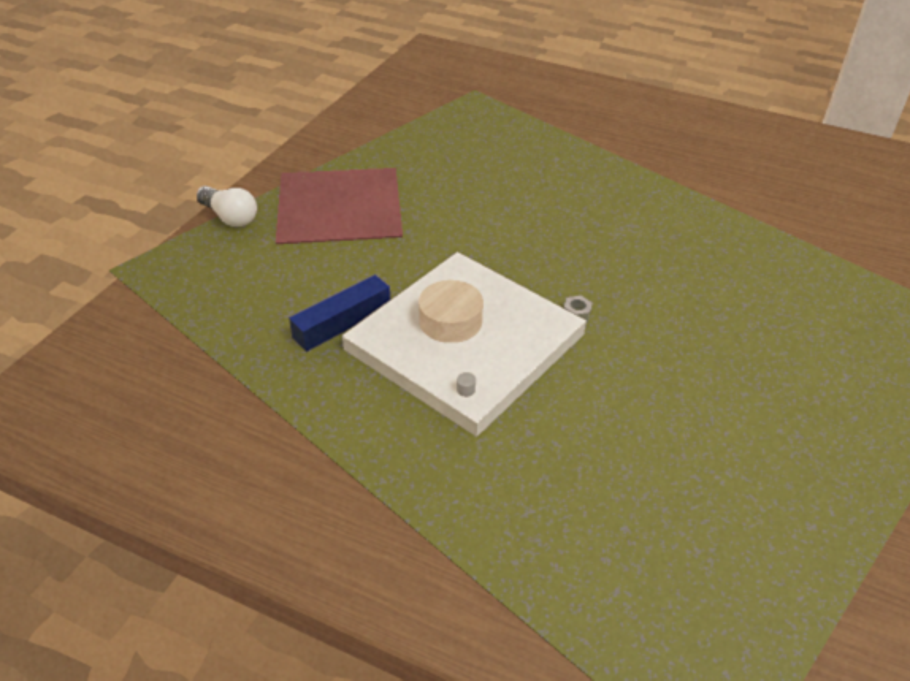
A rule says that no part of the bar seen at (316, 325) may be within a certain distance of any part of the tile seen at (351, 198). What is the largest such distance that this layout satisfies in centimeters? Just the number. 7.1
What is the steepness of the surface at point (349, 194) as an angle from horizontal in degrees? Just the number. 0
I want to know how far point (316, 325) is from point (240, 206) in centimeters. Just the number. 15.6
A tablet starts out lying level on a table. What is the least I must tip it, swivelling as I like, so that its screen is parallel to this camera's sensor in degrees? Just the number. 46
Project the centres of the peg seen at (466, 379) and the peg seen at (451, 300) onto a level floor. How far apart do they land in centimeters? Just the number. 6.8
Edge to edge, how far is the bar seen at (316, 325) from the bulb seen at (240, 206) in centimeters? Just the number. 13.2
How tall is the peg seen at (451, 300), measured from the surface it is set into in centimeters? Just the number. 2.0
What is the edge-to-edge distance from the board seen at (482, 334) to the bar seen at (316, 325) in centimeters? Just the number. 0.6
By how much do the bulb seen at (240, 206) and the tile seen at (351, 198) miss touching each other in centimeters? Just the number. 1.8
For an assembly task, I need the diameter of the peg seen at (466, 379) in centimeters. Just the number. 1.3
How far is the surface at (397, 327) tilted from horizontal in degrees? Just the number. 0
